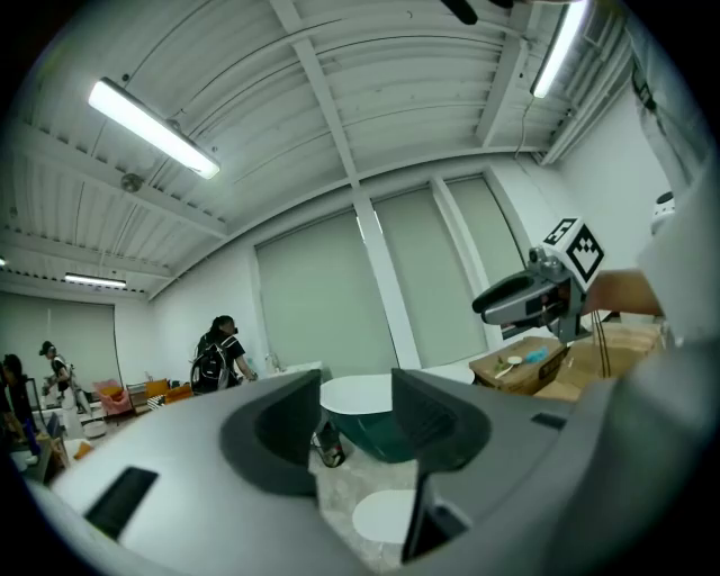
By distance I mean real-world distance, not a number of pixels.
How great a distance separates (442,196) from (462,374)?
2.026 meters

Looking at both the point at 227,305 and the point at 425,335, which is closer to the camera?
the point at 425,335

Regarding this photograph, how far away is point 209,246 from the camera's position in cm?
220.4

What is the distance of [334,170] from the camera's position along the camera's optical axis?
1809 mm

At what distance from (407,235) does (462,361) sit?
1625 mm

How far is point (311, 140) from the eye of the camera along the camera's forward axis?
4.344ft

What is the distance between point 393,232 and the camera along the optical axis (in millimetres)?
2062

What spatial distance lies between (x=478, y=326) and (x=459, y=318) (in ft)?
0.848

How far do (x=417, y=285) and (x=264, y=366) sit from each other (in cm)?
213.7

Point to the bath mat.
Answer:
(383,514)

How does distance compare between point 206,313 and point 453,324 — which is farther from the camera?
point 206,313

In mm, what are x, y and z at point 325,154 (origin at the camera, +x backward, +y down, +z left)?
(-1546, -1474, 361)

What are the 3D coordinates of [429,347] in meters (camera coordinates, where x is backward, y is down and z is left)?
(-1.784, 0.641, -0.789)

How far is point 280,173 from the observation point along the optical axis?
5.312 feet

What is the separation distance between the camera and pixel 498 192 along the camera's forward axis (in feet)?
6.084

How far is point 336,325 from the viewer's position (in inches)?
78.24

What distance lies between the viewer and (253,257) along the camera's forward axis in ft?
7.583
